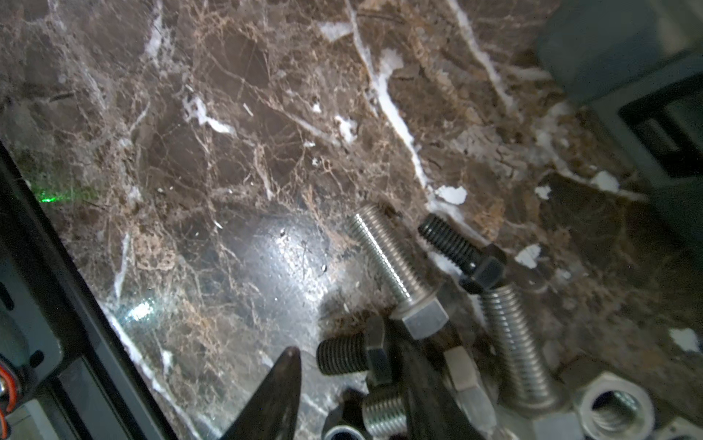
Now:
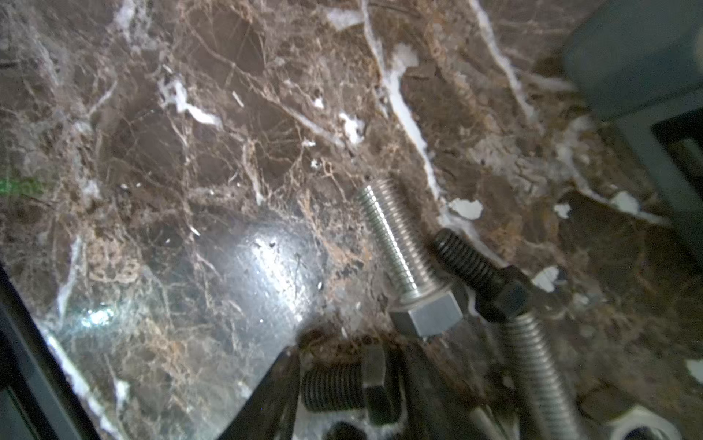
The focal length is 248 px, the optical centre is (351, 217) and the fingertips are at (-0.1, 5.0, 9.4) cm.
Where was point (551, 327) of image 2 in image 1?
[535, 300]
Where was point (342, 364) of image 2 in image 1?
[345, 335]
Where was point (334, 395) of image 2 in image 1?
[340, 362]
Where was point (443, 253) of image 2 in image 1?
[430, 236]
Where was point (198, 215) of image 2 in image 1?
[220, 211]
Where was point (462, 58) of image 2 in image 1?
[444, 56]
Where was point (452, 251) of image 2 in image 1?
[436, 233]
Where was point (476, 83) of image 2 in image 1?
[458, 78]
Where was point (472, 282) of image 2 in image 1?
[455, 259]
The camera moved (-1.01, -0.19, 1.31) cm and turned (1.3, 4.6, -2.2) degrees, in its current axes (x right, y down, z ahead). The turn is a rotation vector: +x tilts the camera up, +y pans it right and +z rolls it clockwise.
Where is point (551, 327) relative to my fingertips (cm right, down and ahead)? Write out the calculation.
Same point in image 1: (535, 300)
Lens distortion: small
Corrected for the turn = (535, 300) rotated by (-1.3, -4.6, 2.2) degrees = (504, 308)
Disparity in x = 504 - 551 = -47 px
Pixels from centre = 504 - 351 = 153 px
Depth = (focal length * move right - pixels from centre * move ahead) / disparity = (248 * (-1.01) - 153 * 1.31) / (-47) = (-250.48 - 200.43) / (-47) = -450.91 / (-47) = 9.6 cm
Right of the camera ≈ 7.8 cm
Down from the camera ≈ 4.0 cm
From the fingertips = (right, down, depth) - fingertips = (7.8, 4.0, 9.6) - (-0.1, 5.0, 9.4) = (7.9, -1.0, 0.2) cm
Between the fingers? no
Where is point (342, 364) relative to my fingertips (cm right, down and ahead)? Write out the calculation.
Same point in image 1: (345, 335)
Lens distortion: small
Corrected for the turn = (345, 335) rotated by (-1.3, -4.6, 2.2) degrees = (320, 342)
Disparity in x = 320 - 342 = -22 px
Pixels from centre = 320 - 351 = -31 px
Depth = (focal length * move right - pixels from centre * move ahead) / disparity = (248 * (-1.01) - (-31) * 1.31) / (-22) = (-250.48 - (-40.61)) / (-22) = -209.87 / (-22) = 9.5 cm
Right of the camera ≈ -0.3 cm
Down from the camera ≈ 5.3 cm
From the fingertips = (right, down, depth) - fingertips = (-0.3, 5.3, 9.5) - (-0.1, 5.0, 9.4) = (-0.2, 0.3, 0.1) cm
Between the fingers? yes
